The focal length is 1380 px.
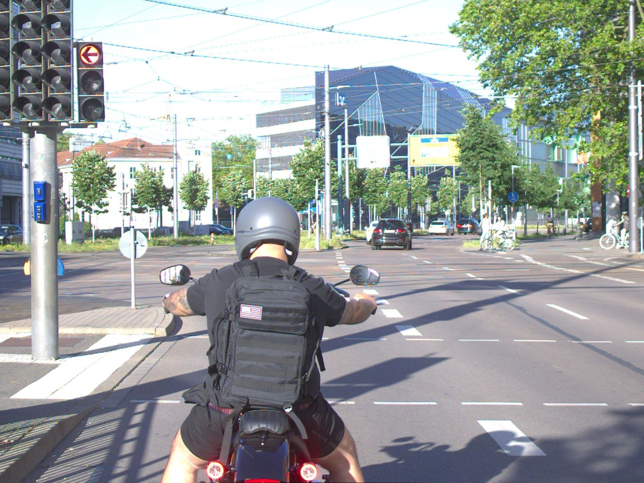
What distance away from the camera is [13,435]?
874 cm

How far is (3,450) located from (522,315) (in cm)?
1364

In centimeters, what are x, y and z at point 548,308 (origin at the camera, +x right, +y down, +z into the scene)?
(371, 109, 2264)

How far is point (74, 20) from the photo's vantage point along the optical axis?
13490 mm

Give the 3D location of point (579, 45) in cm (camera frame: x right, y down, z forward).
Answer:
(1147, -865, 6145)

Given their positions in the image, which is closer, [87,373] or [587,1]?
[87,373]

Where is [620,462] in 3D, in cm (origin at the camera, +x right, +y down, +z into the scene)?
(189, 139, 877)

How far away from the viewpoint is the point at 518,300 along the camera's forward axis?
2488cm

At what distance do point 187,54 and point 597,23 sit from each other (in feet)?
108

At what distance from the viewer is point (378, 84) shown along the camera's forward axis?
43366 mm

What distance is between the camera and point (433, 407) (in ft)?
36.6

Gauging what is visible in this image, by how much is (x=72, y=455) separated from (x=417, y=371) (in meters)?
5.44

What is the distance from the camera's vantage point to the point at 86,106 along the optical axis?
541 inches

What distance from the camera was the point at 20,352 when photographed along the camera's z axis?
48.4ft

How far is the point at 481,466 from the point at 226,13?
19.5 meters

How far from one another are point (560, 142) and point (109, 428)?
6236cm

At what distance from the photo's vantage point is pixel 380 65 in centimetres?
3649

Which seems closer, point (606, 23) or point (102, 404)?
point (102, 404)

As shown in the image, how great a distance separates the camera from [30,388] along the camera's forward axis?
11845 mm

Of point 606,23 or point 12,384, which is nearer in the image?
point 12,384

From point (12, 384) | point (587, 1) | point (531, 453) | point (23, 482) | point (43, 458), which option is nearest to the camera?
point (23, 482)

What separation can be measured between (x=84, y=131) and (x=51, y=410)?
4313mm

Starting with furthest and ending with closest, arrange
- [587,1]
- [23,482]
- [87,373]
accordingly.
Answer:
[587,1], [87,373], [23,482]
